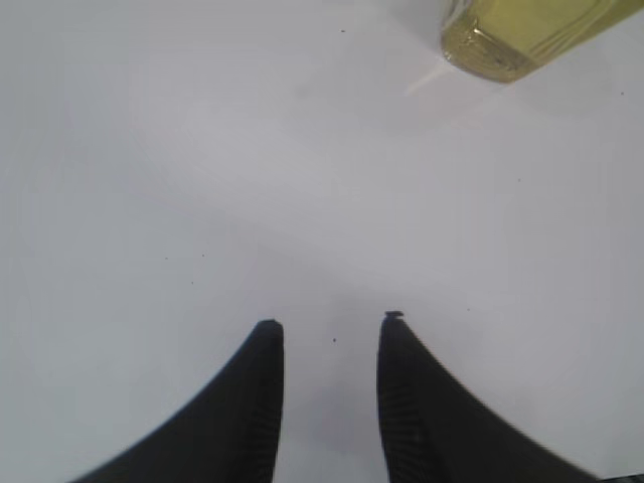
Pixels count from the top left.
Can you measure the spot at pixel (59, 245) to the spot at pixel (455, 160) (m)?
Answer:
0.243
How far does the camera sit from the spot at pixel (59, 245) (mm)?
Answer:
296
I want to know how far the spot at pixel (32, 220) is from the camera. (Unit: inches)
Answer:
11.6
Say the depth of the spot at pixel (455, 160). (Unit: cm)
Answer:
30.6
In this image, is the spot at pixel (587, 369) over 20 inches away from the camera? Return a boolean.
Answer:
False
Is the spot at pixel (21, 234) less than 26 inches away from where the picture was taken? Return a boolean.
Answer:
True
